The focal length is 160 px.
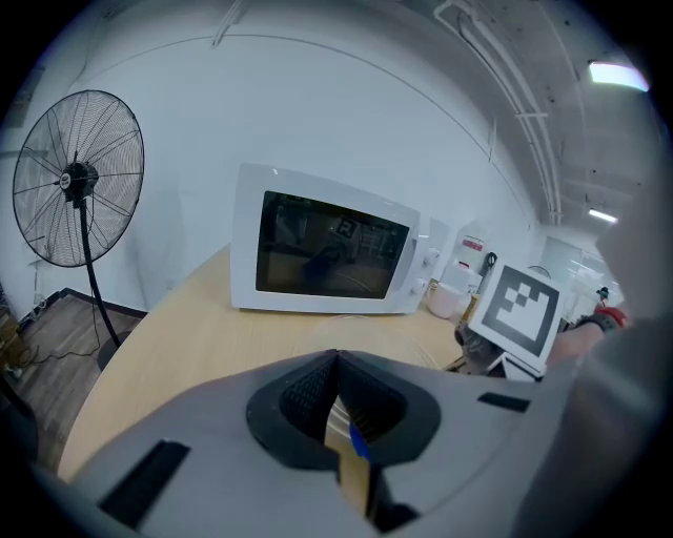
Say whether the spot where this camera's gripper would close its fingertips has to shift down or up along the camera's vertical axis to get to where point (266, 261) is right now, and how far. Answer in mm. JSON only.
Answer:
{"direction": "up", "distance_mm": 69}

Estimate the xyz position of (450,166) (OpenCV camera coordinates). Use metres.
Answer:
(0.986, -0.911, 1.062)

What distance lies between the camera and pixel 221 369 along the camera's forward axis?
159mm

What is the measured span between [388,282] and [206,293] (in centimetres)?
40.0

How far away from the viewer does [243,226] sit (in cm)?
21.5

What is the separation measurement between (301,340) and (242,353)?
9.4 cm

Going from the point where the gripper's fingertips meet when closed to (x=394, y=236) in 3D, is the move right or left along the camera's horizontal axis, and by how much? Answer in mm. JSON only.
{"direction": "right", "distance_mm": 105}

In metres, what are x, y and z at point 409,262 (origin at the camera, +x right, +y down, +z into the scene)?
(0.158, -0.019, 0.328)

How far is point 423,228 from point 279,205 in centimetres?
27.3

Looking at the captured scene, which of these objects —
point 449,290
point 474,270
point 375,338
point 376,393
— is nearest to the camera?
point 376,393

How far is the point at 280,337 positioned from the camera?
24.4cm

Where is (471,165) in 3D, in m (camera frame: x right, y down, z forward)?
(1.332, -1.049, 1.121)

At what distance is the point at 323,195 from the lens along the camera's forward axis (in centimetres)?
23.1

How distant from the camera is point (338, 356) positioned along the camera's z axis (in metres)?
0.098

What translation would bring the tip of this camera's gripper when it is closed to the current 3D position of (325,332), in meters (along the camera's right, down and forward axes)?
(-0.030, 0.061, 0.171)

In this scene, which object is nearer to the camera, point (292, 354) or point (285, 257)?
point (292, 354)

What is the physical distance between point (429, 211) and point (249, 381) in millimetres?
1451

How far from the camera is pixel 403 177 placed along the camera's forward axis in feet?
3.242

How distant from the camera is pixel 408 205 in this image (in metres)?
1.075

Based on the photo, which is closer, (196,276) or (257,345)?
(257,345)

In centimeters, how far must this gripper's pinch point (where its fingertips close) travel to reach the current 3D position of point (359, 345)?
18.0

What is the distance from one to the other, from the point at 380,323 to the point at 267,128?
1082 millimetres

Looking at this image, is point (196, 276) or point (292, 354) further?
point (196, 276)

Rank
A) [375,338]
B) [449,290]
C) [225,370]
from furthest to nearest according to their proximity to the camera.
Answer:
[449,290] > [375,338] > [225,370]

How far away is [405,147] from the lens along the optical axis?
915 mm

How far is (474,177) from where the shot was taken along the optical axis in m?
1.173

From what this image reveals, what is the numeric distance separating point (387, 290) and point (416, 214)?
173 millimetres
